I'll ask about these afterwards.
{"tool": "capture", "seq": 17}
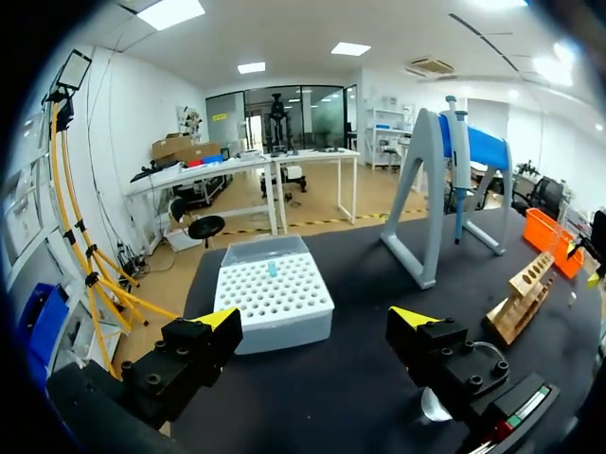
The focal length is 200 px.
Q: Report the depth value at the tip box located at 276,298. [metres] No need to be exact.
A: about 0.2 m
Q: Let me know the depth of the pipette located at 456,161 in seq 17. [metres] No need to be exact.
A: about 0.2 m
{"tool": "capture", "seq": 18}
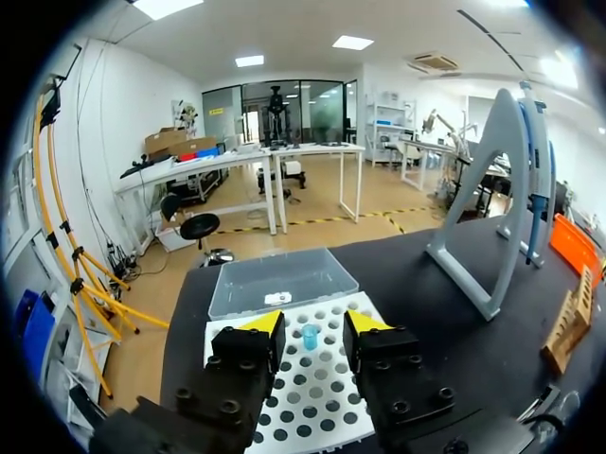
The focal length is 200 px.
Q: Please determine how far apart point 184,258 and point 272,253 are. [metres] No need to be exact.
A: about 0.8 m
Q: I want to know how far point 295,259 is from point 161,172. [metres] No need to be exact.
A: about 1.7 m
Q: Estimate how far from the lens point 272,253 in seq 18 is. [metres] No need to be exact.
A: about 1.6 m
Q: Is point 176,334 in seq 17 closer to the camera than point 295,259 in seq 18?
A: yes
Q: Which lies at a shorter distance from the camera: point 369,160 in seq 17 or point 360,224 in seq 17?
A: point 360,224 in seq 17
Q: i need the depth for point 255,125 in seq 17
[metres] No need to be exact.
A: about 4.8 m
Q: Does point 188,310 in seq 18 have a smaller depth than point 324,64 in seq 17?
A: yes
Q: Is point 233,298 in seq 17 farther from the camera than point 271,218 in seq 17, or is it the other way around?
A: point 271,218 in seq 17
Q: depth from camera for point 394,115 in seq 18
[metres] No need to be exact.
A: about 3.8 m
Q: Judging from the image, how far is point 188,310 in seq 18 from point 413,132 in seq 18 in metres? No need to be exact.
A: about 5.2 m
